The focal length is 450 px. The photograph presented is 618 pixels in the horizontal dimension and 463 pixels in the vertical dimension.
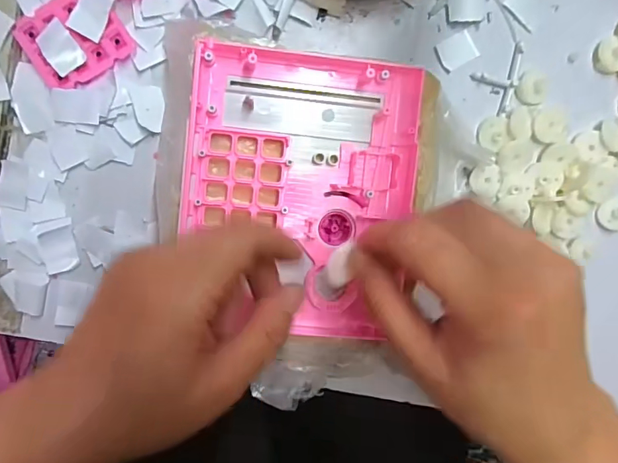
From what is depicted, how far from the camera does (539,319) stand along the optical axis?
0.166 m

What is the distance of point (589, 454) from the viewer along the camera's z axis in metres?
0.194

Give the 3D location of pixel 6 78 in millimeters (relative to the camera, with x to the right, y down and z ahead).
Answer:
(-186, -94, 263)

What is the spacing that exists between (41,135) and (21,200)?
44 mm

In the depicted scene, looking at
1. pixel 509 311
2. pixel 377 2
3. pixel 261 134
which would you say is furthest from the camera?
pixel 377 2

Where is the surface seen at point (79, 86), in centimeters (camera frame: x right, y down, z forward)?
(-14.4, -9.1, 27.1)

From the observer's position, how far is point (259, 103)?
0.872 ft

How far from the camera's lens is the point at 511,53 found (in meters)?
0.311

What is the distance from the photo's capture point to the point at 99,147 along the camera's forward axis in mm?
279

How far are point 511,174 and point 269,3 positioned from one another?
19.4 centimetres

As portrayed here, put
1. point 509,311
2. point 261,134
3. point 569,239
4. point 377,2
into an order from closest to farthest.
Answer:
point 509,311, point 261,134, point 377,2, point 569,239

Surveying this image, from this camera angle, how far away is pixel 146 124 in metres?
0.279

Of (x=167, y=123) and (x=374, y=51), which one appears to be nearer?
(x=167, y=123)

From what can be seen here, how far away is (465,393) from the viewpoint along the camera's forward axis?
0.605ft

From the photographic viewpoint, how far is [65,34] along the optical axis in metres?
0.261

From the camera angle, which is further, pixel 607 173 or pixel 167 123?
pixel 607 173

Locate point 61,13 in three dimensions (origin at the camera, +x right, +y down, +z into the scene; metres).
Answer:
(-0.150, -0.132, 0.262)

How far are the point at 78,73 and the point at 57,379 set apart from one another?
0.617 feet

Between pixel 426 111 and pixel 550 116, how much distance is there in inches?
4.03

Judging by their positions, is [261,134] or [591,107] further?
[591,107]

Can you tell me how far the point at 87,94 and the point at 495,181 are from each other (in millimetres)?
271

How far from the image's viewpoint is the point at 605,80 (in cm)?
32.4

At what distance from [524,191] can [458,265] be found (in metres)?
0.174
